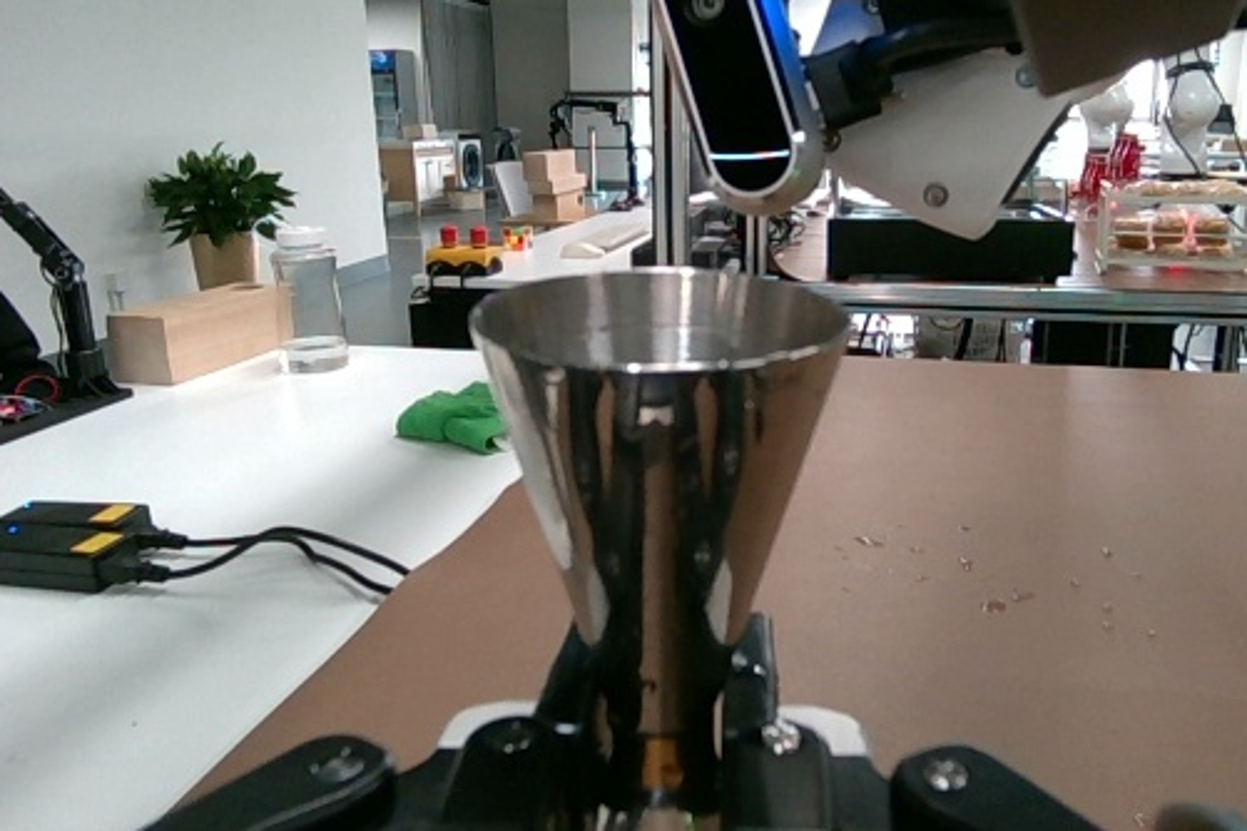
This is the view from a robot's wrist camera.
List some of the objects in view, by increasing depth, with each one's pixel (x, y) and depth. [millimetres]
green cloth: [469, 419]; 1037 mm
cardboard box: [170, 342]; 1246 mm
clear glass jar: [302, 262]; 1315 mm

